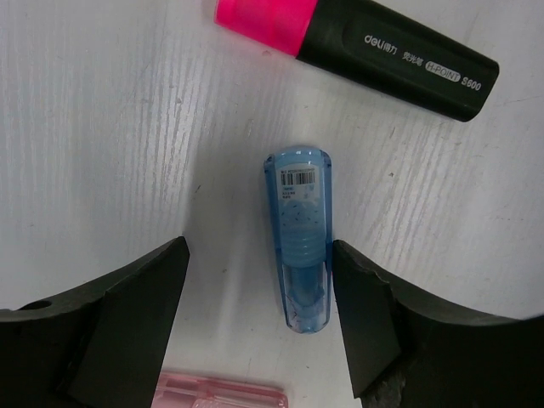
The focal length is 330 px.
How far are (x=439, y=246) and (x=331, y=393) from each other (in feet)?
0.311

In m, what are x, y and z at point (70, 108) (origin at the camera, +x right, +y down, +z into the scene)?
(-0.082, -0.041, 0.135)

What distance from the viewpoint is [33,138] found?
13.8 centimetres

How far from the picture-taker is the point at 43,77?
0.431 feet

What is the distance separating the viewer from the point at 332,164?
0.463 ft

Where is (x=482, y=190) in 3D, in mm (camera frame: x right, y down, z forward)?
(92, -8, 144)

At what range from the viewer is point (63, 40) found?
0.128 metres

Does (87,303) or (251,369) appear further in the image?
(251,369)

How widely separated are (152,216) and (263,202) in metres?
0.050

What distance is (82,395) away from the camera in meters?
0.071

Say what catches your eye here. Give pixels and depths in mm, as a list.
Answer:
- short blue translucent marker (299, 238): 136 mm
- pink translucent marker (220, 393): 166 mm
- pink-and-black highlighter (374, 42): 115 mm

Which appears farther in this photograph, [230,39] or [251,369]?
[251,369]

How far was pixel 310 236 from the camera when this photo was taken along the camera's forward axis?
136 mm

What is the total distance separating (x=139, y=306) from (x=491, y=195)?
147mm

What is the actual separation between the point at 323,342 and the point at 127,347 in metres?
0.105

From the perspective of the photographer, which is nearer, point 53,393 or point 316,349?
point 53,393

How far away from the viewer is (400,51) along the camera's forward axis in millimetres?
116

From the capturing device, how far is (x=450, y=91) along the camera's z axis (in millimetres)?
121
